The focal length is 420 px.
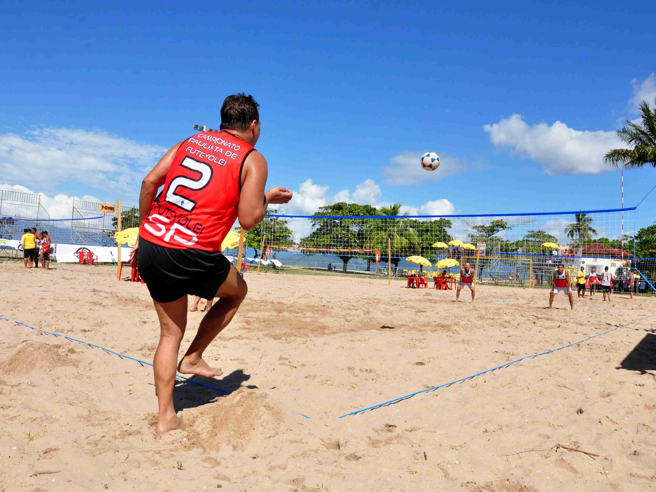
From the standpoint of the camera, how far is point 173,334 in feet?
6.54

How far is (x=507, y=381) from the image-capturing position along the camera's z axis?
3053mm

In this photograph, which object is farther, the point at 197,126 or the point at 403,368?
the point at 197,126

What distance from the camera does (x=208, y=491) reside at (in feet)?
4.98

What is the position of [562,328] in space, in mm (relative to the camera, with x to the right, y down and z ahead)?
(3250, 1143, 5742)

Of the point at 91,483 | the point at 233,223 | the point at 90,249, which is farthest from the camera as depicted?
the point at 90,249

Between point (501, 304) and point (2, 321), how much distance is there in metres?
8.46

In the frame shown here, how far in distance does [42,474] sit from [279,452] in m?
0.88

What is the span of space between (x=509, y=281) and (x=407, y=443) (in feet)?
64.7

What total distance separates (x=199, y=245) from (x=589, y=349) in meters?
4.02

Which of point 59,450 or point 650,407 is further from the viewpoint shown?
point 650,407

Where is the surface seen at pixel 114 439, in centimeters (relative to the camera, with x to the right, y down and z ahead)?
(-93, 84, 185)

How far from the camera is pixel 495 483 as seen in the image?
166 centimetres

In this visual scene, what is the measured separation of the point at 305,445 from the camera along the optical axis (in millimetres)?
1964

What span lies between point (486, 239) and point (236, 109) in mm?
16892

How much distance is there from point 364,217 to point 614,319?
809 cm

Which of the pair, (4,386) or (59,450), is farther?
(4,386)

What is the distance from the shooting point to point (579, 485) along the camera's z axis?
1.64m

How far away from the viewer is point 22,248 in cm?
1615

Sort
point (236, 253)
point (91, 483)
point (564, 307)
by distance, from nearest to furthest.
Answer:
point (91, 483), point (564, 307), point (236, 253)

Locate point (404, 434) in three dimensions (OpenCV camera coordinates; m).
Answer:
(0.40, 0.99, 2.19)

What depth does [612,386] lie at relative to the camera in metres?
2.89

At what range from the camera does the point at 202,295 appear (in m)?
2.04
